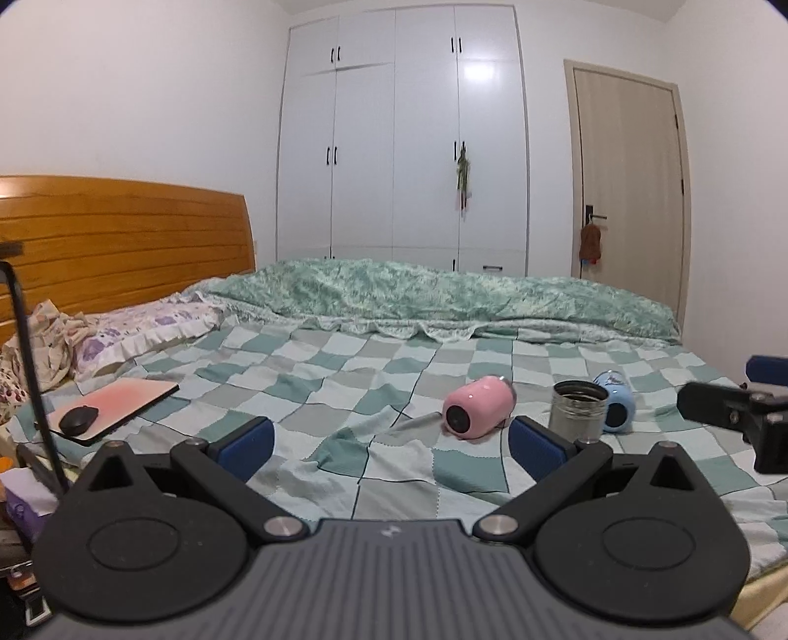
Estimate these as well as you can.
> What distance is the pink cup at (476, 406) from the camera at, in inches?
I'd say 20.2 inches.
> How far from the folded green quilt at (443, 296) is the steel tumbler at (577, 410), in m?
It comes to 0.892 meters.
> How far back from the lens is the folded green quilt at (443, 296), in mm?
About 1199 millimeters.
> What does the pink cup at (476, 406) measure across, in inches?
Looks like 3.2 inches.
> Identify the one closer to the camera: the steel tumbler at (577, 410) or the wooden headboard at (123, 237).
Looks like the steel tumbler.
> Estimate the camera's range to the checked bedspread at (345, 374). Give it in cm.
Approximately 78.9 centimeters.
